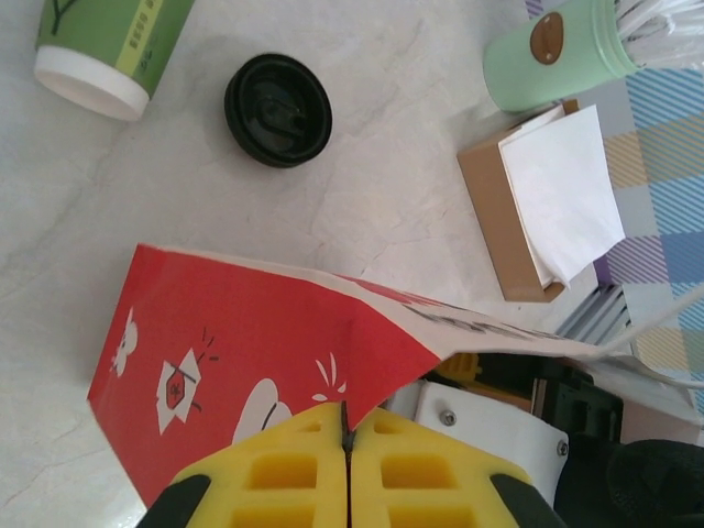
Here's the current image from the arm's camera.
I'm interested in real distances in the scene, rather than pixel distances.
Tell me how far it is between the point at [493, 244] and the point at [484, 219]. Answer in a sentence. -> The distance of the point at [493, 244] from the point at [484, 219] is about 34mm.
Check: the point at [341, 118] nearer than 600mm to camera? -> Yes
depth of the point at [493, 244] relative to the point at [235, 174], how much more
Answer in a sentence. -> The point at [493, 244] is more remote from the camera than the point at [235, 174] by 181mm.
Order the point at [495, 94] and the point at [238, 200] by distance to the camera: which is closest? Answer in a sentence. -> When the point at [495, 94] and the point at [238, 200] are compared by distance to the camera, the closer is the point at [238, 200].
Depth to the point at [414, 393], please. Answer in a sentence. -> Relative to the camera, the point at [414, 393] sits at a depth of 138mm.
